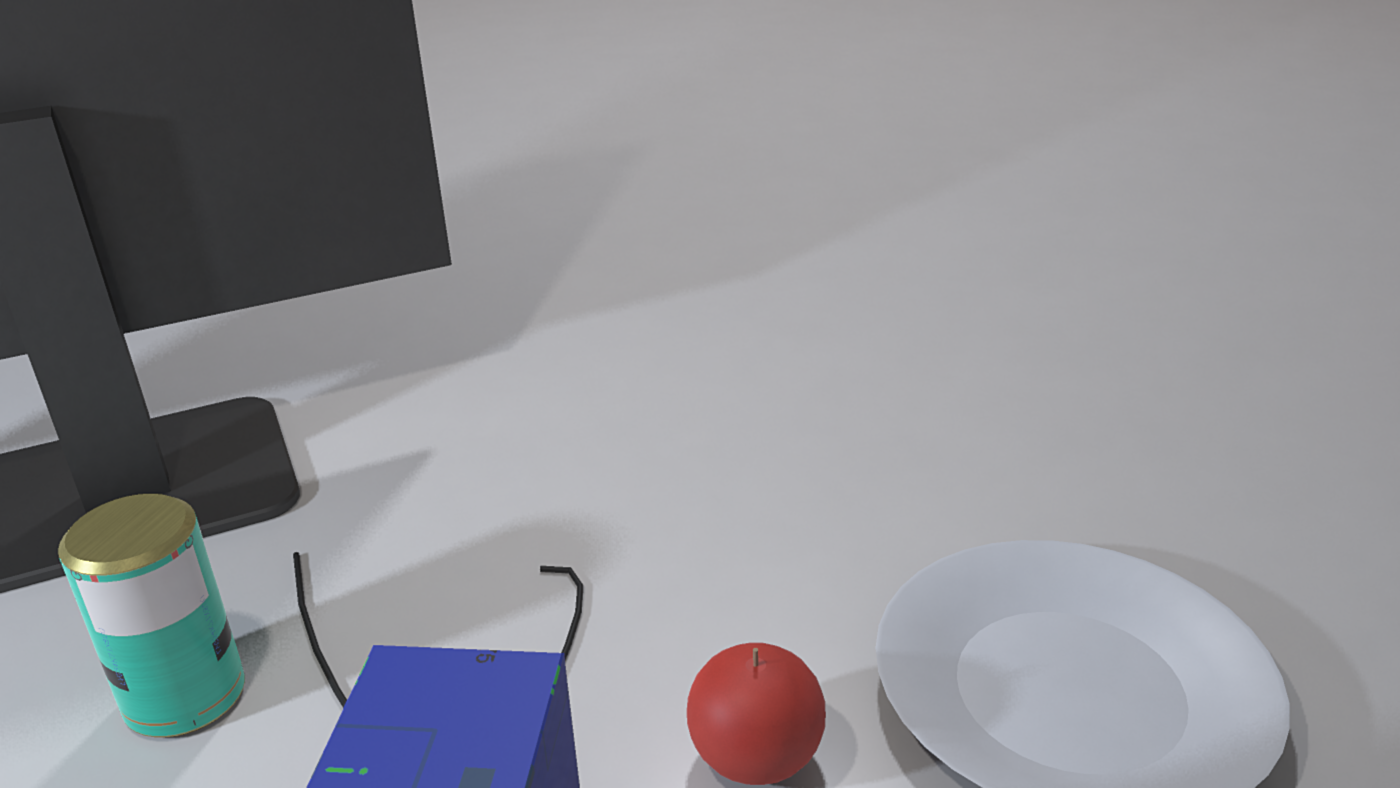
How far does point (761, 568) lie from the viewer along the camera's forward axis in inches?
29.63

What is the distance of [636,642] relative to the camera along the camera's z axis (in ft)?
2.288

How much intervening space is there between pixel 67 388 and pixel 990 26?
1567 mm

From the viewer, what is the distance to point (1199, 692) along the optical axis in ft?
2.104

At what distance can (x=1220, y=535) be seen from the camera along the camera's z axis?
2.519 ft

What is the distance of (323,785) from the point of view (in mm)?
370

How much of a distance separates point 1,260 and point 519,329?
0.425 meters

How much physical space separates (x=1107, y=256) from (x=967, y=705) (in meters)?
0.637

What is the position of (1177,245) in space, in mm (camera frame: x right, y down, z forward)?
(471, -146, 1159)

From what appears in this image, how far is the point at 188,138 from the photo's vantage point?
2.469 ft

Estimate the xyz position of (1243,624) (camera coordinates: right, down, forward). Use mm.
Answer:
(307, 130, 663)

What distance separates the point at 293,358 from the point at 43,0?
1.263 ft

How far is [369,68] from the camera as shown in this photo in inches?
30.76

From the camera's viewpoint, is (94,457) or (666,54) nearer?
(94,457)

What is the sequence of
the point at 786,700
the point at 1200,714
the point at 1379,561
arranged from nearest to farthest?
the point at 786,700 → the point at 1200,714 → the point at 1379,561

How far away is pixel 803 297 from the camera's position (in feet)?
3.559

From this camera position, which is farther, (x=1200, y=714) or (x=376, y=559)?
(x=376, y=559)
